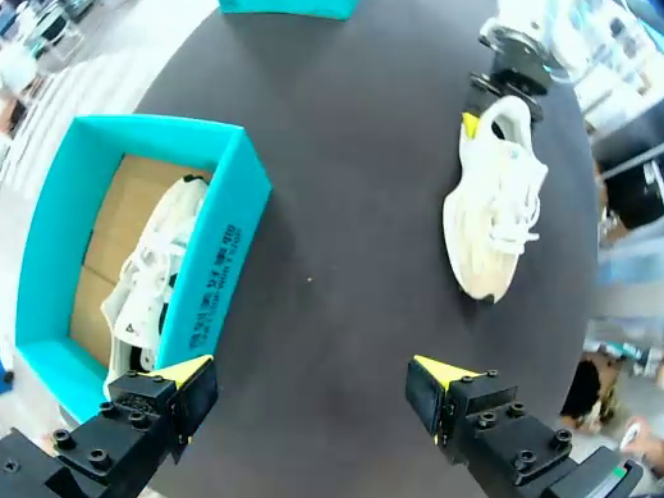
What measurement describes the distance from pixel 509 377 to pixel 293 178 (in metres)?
0.447

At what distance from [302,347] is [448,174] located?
31.7cm

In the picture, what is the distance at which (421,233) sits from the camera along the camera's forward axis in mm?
350

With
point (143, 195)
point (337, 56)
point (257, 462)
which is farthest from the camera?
point (337, 56)

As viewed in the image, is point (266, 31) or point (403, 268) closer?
point (403, 268)

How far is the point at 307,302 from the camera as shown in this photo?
33.1 centimetres

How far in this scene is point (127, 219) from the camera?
0.330 metres

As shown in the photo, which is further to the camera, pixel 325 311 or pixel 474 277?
pixel 325 311

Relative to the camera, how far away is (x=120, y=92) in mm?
1208

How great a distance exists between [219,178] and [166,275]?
12.2 cm

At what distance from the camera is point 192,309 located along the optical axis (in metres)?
0.220

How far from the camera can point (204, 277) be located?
230 mm

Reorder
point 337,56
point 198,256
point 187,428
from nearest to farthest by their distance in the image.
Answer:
1. point 187,428
2. point 198,256
3. point 337,56

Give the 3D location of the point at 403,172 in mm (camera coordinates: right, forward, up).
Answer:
(101, 362, 108)

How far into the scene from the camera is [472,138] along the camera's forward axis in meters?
0.333

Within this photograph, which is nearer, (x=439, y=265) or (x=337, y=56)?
(x=439, y=265)

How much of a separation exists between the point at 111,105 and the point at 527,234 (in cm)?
218.7

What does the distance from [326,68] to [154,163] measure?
1.060ft

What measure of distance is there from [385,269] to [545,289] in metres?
0.297

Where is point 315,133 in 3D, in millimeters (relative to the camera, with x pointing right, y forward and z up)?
(-22, 365, 166)

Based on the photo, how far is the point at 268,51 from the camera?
0.390m

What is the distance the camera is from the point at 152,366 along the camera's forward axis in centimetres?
26.2

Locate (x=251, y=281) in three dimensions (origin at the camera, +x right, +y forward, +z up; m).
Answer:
(-0.102, 0.332, -0.041)
